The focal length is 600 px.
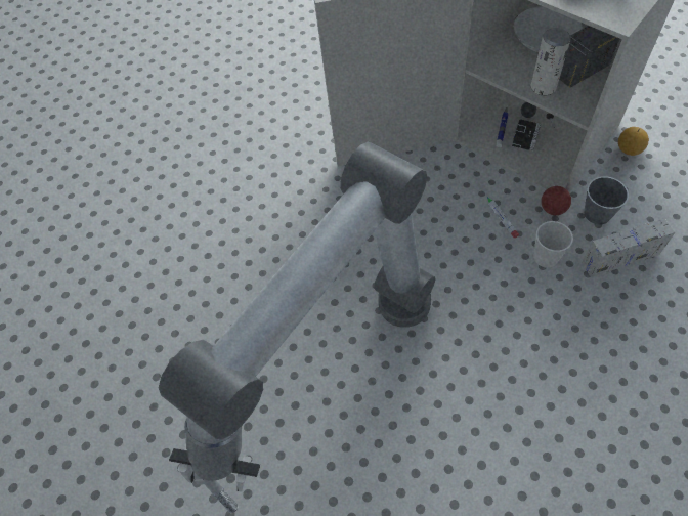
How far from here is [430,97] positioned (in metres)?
1.34

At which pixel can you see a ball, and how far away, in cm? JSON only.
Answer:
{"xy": [556, 201], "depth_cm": 129.4}

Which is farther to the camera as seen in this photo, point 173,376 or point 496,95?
point 496,95

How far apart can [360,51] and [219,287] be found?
57.6 cm

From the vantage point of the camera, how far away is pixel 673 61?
1.57 meters

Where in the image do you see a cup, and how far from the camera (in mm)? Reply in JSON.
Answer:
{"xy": [553, 241], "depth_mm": 1276}

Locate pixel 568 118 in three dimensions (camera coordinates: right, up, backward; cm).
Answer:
(45.6, 28.4, -119.0)

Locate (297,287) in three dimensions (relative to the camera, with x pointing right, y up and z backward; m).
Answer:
(-0.058, -0.036, -0.756)

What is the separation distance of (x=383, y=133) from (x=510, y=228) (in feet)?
1.21

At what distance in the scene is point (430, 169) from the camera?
4.733 feet

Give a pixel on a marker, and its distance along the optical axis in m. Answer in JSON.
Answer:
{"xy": [503, 218], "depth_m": 1.336}

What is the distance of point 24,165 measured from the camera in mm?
1547

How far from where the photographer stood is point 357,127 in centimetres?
136.8

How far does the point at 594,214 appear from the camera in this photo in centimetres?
129.3

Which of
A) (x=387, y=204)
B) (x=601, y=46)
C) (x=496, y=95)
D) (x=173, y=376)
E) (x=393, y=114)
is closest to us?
(x=173, y=376)

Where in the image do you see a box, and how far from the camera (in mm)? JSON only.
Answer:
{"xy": [588, 54], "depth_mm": 1175}

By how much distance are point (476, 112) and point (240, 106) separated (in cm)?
61.7

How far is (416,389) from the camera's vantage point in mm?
1162

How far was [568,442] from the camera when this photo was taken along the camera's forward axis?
1.08 meters

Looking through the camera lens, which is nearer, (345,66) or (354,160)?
(354,160)

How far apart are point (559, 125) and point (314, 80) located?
2.155ft
